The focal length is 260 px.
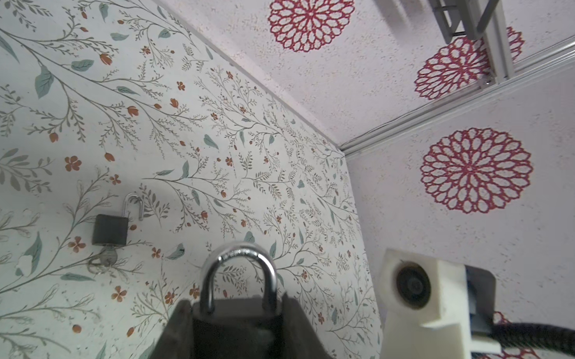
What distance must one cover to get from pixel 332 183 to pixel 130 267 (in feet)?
1.85

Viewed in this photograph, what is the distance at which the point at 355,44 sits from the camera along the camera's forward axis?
613 millimetres

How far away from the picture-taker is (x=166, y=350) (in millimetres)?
67

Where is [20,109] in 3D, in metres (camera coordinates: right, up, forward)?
(-0.266, 0.065, 0.214)

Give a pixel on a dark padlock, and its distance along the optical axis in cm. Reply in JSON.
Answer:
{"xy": [235, 331], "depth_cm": 8.2}

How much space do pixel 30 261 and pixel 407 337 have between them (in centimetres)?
28.6

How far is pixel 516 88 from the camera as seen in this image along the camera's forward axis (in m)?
0.71

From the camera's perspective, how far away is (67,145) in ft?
0.79

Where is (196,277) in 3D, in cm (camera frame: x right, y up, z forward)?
(-11.8, -11.6, 32.3)

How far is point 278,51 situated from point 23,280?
58.3 centimetres

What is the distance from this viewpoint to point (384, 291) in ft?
0.53

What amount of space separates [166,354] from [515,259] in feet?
2.51

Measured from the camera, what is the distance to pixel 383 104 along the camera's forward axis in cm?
79.5

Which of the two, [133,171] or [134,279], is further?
[133,171]

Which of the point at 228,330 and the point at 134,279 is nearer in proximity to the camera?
the point at 228,330

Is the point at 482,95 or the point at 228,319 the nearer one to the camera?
the point at 228,319

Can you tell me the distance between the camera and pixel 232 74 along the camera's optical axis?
0.53 metres

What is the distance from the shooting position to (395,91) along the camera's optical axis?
75.6 cm
